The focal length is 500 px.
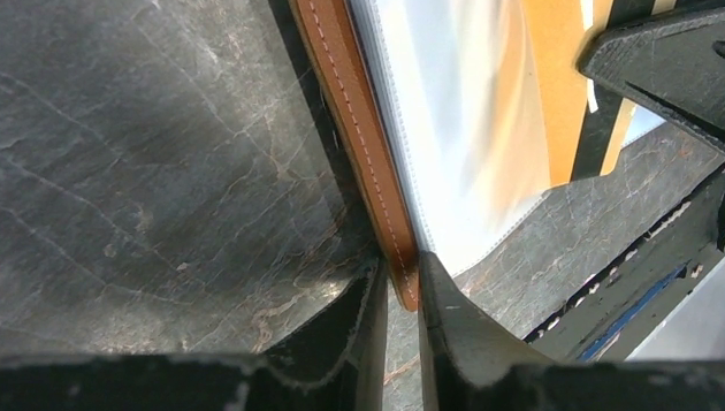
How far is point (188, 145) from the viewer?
104mm

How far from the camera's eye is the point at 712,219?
327 millimetres

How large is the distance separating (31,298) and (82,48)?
4.9 centimetres

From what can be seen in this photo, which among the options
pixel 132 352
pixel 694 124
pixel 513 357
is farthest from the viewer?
pixel 694 124

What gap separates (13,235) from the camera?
0.309 ft

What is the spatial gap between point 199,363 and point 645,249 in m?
0.30

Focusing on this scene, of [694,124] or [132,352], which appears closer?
[132,352]

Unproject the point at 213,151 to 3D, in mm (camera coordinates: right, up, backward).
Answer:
(-31, 11, -108)

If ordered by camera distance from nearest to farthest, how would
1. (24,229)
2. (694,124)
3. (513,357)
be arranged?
(513,357), (24,229), (694,124)

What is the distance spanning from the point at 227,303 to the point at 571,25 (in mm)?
117

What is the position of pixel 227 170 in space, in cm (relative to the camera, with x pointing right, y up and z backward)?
(-2.9, 0.8, -11.1)

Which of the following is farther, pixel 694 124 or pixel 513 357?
pixel 694 124

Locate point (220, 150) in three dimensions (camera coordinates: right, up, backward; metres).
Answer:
(-0.030, 0.012, -0.109)

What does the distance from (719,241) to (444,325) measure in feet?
1.18

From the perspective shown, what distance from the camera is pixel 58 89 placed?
88 mm

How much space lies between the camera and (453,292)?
0.11 metres

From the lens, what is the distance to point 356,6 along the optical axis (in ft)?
0.32

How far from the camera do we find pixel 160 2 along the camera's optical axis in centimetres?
9.0

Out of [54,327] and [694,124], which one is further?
[694,124]

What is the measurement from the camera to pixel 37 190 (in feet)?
0.31

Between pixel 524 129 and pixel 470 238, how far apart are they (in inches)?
1.44

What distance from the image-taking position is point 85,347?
112 mm

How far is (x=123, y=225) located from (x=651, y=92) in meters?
0.14
